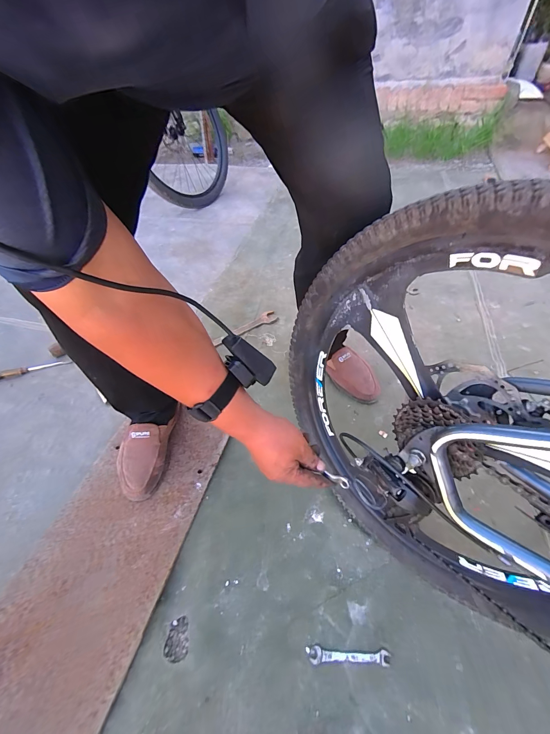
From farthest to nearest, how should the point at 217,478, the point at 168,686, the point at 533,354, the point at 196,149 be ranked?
the point at 196,149
the point at 533,354
the point at 217,478
the point at 168,686

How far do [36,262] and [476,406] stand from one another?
48.4cm

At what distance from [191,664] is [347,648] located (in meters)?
0.230

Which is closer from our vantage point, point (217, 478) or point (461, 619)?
point (461, 619)

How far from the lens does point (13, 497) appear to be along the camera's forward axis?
621mm

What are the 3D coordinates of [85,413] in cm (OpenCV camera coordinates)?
(-47.1, 11.6, 75.3)

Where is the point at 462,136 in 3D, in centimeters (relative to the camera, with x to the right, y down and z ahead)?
(124.9, -153.9, 202.7)

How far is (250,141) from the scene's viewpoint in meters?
2.201

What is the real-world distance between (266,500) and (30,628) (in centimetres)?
41.0

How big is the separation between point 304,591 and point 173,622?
21.3 centimetres

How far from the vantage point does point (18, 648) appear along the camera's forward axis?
1.497 feet

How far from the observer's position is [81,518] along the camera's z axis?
583mm

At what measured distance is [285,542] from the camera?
54.8 centimetres

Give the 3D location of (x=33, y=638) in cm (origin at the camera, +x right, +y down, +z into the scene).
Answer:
(-36.9, 41.3, 46.4)

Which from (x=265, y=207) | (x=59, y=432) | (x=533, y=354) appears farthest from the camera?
(x=265, y=207)

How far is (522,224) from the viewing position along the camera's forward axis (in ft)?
0.874

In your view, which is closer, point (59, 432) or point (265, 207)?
point (59, 432)

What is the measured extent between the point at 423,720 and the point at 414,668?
49 millimetres

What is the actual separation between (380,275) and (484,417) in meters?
0.227

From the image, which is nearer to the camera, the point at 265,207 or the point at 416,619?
the point at 416,619

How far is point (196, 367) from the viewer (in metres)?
0.313

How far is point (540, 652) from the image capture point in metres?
0.433

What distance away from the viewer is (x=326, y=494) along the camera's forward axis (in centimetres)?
59.4
